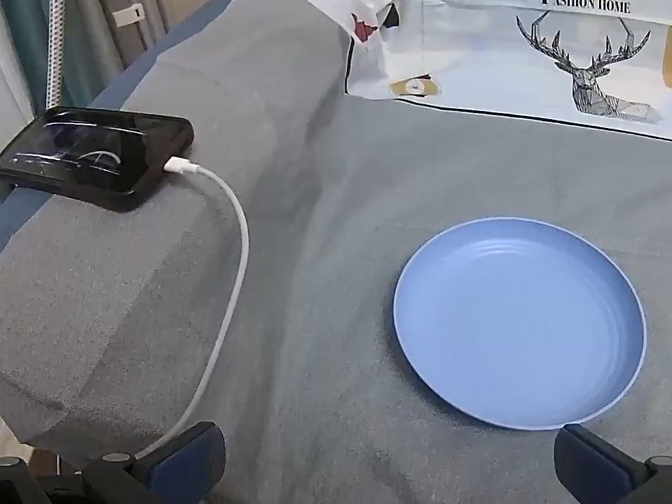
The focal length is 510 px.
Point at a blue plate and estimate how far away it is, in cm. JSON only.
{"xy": [515, 319], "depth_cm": 38.8}
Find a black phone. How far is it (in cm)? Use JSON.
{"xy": [106, 159], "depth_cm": 27.1}
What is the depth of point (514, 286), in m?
0.406
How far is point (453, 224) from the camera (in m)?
0.460
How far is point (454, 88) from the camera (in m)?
0.597
